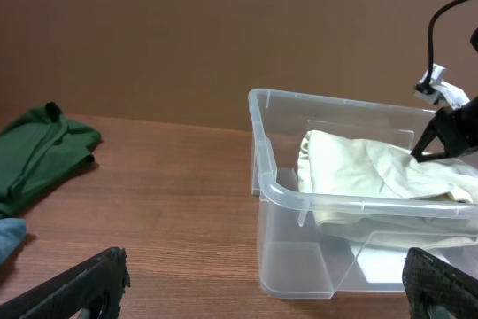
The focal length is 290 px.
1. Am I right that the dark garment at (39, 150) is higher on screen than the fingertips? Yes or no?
yes
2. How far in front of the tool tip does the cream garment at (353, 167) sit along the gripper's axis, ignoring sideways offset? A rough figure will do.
approx. 26 cm
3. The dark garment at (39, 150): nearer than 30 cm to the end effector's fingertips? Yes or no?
no
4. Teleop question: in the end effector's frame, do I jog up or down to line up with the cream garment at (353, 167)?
down
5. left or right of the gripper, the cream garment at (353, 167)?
right
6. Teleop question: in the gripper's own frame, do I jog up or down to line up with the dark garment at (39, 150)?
down
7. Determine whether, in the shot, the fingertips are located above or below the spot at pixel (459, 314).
above
